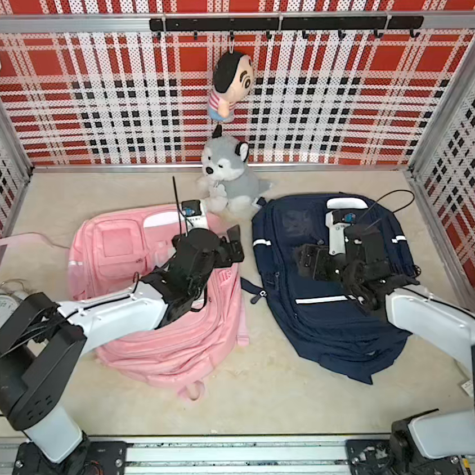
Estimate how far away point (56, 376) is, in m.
0.46
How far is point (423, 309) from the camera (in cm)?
57.6
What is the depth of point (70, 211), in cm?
112.3
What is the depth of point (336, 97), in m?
1.11
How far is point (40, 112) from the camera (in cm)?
112.6
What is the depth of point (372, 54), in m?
1.01
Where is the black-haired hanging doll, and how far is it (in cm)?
(234, 70), 92.0 cm
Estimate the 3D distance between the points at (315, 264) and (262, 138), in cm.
53.0
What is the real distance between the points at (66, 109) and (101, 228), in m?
0.36
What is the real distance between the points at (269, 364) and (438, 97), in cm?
82.7
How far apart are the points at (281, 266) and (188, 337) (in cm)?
27.8
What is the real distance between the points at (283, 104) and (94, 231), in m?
0.61
